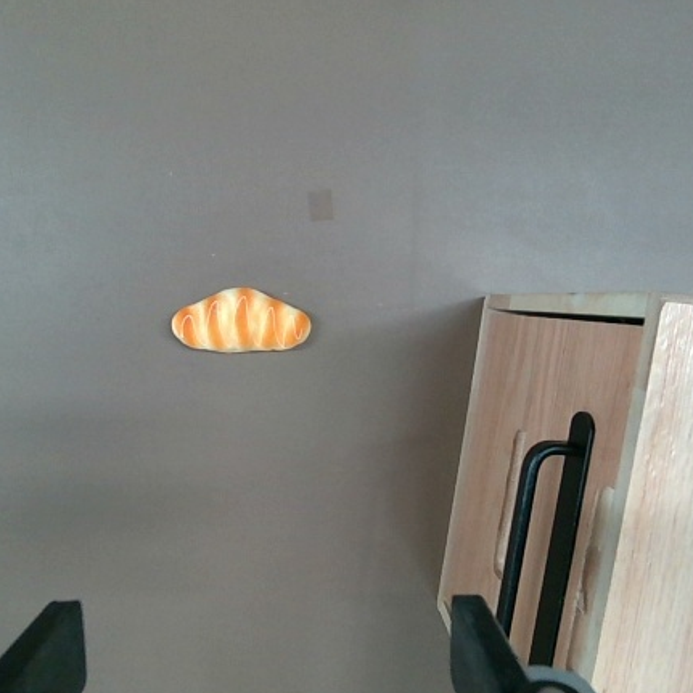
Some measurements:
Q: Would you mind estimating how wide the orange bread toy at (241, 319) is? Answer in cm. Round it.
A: 6 cm
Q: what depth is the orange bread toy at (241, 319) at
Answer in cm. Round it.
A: 60 cm
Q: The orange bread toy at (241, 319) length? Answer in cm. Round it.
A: 13 cm
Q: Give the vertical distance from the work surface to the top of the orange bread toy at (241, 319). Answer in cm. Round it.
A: 3 cm
